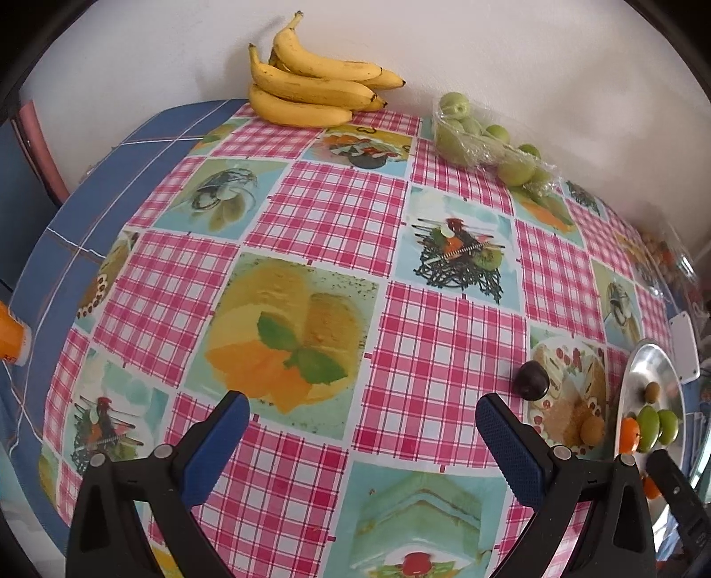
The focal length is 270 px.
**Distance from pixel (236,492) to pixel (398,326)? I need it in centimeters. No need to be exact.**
16

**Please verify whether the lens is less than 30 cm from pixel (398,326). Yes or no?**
yes

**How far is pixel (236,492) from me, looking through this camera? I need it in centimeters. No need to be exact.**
13

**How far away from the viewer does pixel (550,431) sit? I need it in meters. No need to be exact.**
0.16

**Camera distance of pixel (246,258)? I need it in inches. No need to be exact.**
8

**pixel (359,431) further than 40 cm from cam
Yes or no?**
no

